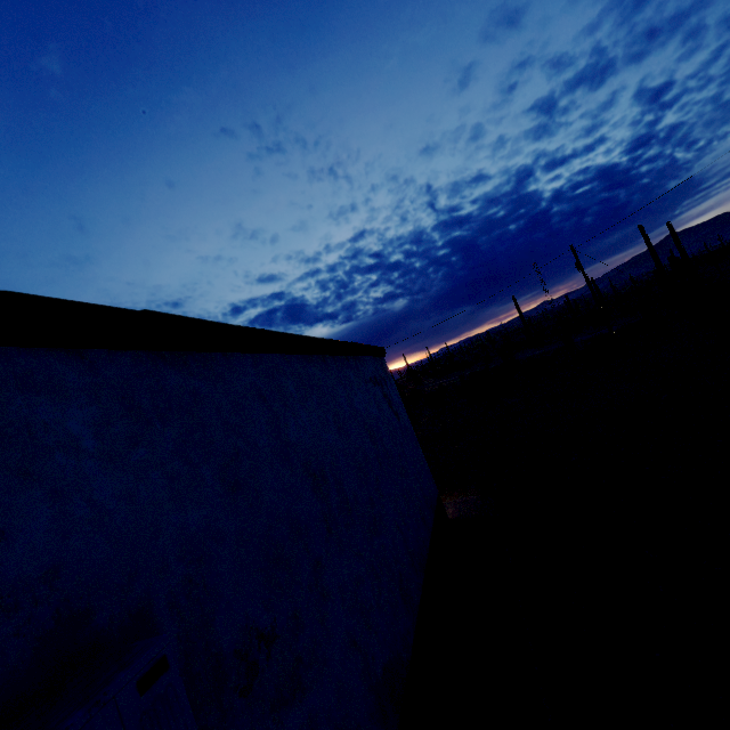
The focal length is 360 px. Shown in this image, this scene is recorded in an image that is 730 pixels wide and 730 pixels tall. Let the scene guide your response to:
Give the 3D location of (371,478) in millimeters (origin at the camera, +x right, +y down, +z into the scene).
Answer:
(97, 1747, 5617)

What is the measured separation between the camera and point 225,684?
2.11m

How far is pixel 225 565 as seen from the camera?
2.44m

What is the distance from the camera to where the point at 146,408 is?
2.35 meters

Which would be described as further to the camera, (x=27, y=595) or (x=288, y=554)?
(x=288, y=554)

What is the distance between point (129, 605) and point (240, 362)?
2119mm

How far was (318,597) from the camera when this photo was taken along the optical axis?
3250mm

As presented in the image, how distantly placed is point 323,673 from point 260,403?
231 centimetres

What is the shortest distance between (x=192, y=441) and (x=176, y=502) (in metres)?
0.44

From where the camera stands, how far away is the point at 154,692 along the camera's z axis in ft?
4.52

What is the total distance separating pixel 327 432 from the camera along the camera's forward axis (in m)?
4.80

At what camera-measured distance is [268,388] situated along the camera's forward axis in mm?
3848

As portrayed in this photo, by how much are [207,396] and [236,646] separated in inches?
67.0

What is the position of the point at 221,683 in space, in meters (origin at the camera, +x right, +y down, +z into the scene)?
(-0.82, 1.83, 2.10)

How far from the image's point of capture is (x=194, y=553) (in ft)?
7.42

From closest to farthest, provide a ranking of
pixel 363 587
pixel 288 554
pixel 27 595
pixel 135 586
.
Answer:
1. pixel 27 595
2. pixel 135 586
3. pixel 288 554
4. pixel 363 587

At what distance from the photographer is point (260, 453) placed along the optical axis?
3281mm

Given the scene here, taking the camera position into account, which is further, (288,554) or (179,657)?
(288,554)

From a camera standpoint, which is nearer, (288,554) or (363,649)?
(288,554)

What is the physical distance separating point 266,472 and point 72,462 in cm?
161

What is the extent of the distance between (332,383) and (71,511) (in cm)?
405

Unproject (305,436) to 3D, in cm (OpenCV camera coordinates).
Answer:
(-69, 82, 418)

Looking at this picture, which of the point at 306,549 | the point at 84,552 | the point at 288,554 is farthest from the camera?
the point at 306,549
